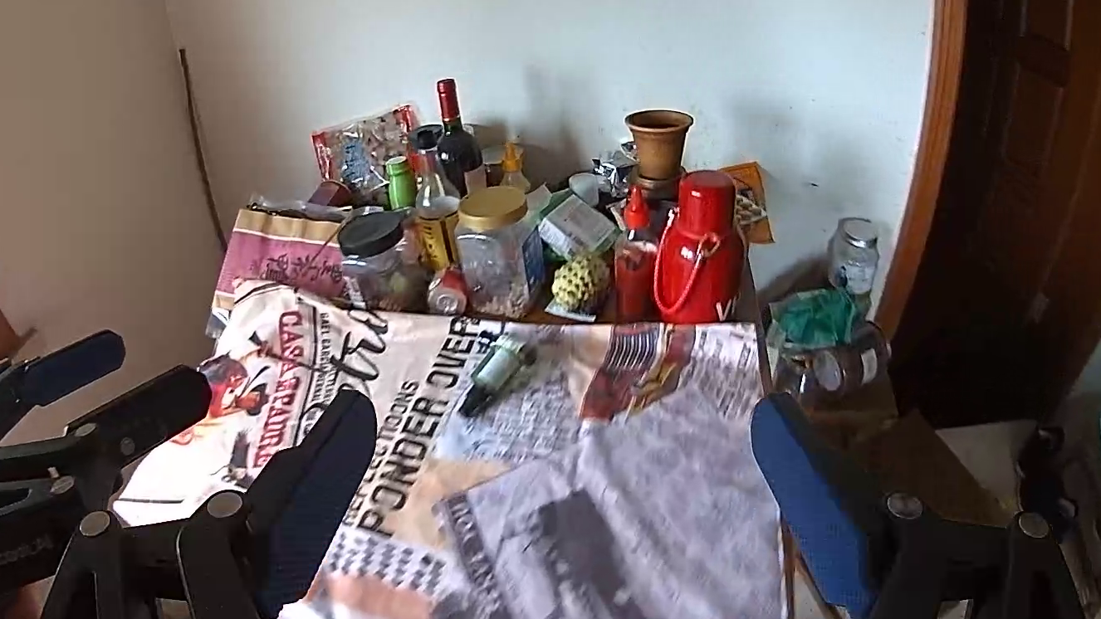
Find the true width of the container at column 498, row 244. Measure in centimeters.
10.8 cm.
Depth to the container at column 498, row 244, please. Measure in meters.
0.627 m.
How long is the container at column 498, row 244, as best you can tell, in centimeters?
17.3 cm.
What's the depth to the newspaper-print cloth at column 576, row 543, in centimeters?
40.0 cm.
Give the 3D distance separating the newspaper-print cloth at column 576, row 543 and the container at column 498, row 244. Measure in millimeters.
363 mm.
